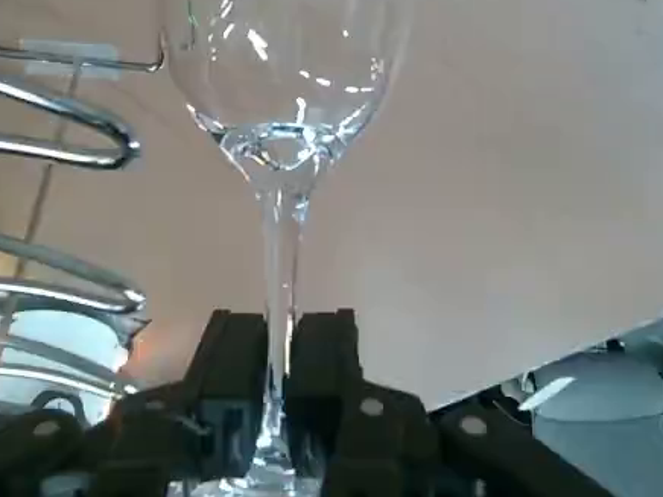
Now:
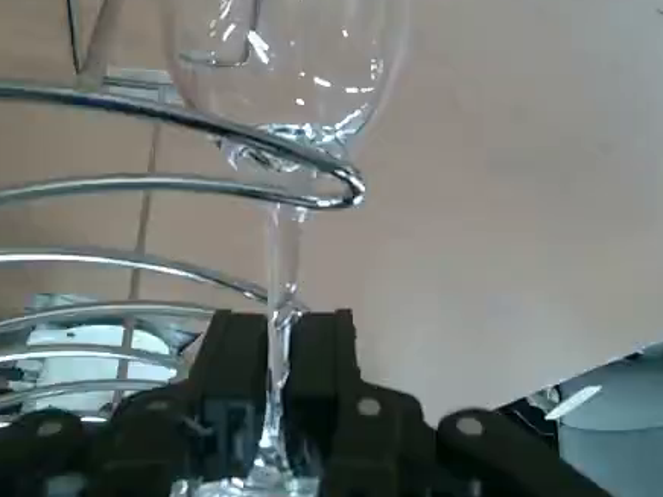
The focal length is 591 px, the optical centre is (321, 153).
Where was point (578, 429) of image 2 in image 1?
[553, 420]
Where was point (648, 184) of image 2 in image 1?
[600, 169]
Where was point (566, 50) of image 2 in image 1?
[502, 25]
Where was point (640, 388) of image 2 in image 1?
[616, 379]
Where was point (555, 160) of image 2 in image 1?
[501, 142]
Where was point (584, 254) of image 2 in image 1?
[539, 241]
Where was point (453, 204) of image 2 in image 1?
[398, 187]
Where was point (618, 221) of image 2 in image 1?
[571, 206]
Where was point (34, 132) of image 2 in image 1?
out of view
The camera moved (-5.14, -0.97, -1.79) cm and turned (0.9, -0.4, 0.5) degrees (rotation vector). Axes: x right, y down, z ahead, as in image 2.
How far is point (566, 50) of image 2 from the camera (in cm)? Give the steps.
In image 1: (502, 25)
Lens distortion: small
Without the rotation = (502, 25) rotated by (-0.9, 0.4, -0.5) degrees = (505, 33)
Shift in x = 505 − 566 = -61 px
Pixels from centre = 505 − 321 = 184 px
Depth = (focal length × move right − pixels from centre × move ahead) ÷ shift = (591 × (-5.14) − 184 × (-1.79)) ÷ (-61) = (-3037.74 − (-329.36)) ÷ (-61) = -2708.38 ÷ (-61) = 44.4 cm
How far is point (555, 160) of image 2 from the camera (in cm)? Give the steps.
In image 1: (501, 142)
Lens distortion: small
Without the rotation = (501, 142) rotated by (-0.9, 0.4, -0.5) degrees = (505, 150)
Shift in x = 505 − 555 = -50 px
Pixels from centre = 505 − 321 = 184 px
Depth = (focal length × move right − pixels from centre × move ahead) ÷ shift = (591 × (-5.14) − 184 × (-1.79)) ÷ (-50) = (-3037.74 − (-329.36)) ÷ (-50) = -2708.38 ÷ (-50) = 54.2 cm
